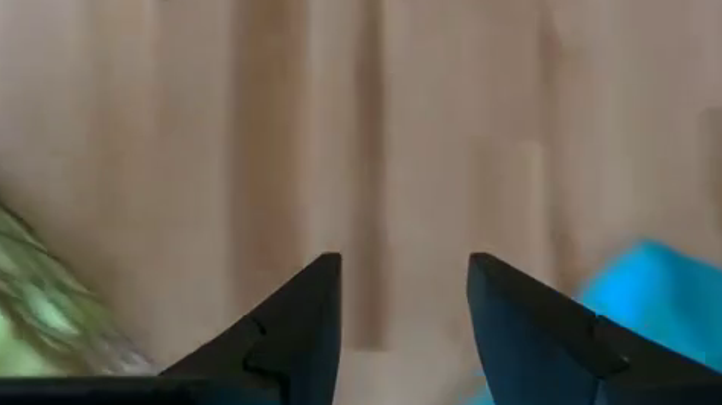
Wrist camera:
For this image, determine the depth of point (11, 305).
Depth: 252 millimeters.
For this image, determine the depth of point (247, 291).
Depth: 263 millimeters.
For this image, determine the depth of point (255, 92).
Depth: 275 millimeters.
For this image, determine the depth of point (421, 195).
Depth: 269 millimeters.
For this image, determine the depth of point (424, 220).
Depth: 267 millimeters.
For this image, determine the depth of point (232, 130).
Depth: 273 millimeters.
